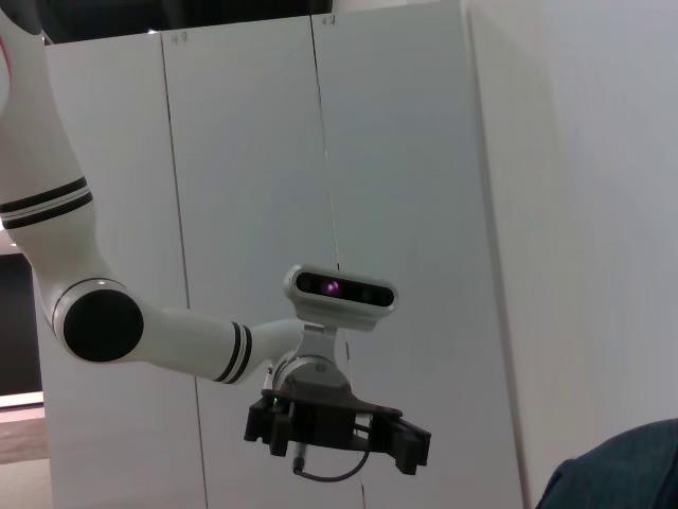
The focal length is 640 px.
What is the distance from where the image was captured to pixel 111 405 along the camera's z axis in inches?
58.74

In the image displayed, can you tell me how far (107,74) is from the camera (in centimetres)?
154.1

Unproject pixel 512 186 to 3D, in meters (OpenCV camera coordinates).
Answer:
(0.345, -0.147, 1.336)

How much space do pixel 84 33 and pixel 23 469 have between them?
8.170 ft

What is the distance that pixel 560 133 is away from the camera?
1.076m

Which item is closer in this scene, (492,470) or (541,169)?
(541,169)

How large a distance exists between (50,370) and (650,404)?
4.136 feet

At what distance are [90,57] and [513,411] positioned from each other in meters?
1.290

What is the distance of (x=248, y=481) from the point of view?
1477 millimetres

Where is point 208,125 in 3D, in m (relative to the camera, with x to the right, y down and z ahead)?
(-0.329, -0.312, 1.534)

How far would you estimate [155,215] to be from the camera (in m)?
1.522

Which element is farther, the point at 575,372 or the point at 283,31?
the point at 283,31

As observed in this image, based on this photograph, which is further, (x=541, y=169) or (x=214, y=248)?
(x=214, y=248)

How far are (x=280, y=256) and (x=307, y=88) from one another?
0.405 meters

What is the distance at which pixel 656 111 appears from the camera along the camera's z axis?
80.7 cm

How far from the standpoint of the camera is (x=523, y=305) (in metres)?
1.341

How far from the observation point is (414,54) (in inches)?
60.19

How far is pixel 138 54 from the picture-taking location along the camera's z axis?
5.064ft

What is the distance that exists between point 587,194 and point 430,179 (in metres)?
0.544

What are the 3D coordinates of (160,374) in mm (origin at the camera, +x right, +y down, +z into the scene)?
(-431, 274, 1496)

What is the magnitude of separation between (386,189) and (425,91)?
0.249 meters
